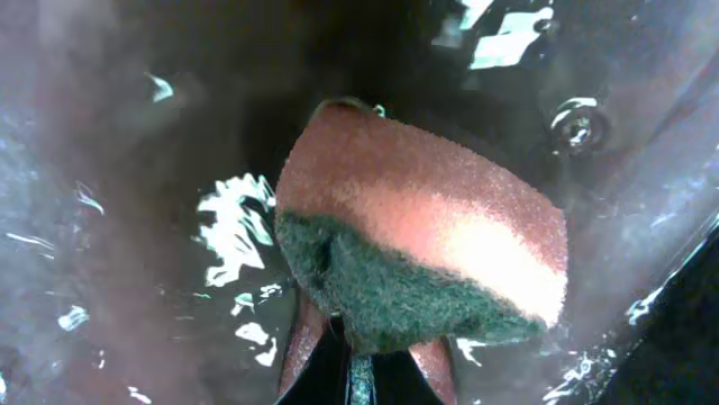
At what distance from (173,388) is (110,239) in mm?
62

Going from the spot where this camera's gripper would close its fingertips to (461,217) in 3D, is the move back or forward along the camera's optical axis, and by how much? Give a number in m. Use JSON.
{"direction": "back", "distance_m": 0.022}

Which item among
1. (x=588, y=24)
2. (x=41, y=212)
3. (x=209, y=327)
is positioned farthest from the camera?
(x=209, y=327)

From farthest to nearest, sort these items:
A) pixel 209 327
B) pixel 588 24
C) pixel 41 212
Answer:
pixel 209 327 > pixel 41 212 > pixel 588 24

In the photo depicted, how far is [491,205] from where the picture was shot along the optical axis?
0.246 feet

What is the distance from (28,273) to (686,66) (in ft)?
0.531

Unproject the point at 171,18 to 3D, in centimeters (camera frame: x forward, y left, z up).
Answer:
(6.9, 3.6, 3.5)

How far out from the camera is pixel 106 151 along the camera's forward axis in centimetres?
8.0

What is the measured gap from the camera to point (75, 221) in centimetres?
8.8

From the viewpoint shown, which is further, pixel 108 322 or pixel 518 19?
pixel 108 322

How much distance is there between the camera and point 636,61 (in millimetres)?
68

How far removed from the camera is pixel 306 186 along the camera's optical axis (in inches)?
3.04

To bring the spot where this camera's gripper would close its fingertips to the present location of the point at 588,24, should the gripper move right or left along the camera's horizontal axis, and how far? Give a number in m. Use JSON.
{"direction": "right", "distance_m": 0.042}

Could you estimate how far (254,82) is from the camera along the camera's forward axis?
74 mm

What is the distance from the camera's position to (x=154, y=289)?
101 mm

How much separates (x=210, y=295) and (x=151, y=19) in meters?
0.069

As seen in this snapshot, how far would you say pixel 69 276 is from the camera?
0.098m

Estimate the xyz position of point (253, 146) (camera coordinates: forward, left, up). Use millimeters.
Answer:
(81, 24, 13)

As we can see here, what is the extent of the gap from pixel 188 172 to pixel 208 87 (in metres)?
0.021

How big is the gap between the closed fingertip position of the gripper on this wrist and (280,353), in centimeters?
3.0

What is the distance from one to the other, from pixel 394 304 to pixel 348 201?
0.023m

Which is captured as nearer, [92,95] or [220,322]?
[92,95]

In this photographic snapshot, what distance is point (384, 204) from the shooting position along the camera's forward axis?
0.073m

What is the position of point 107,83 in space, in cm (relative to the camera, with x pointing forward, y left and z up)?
(7.4, 5.2, 2.4)

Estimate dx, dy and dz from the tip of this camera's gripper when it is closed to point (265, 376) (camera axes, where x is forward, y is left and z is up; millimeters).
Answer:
(21, 29, -21)

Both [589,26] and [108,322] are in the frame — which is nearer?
[589,26]

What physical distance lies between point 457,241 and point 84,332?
0.371 ft
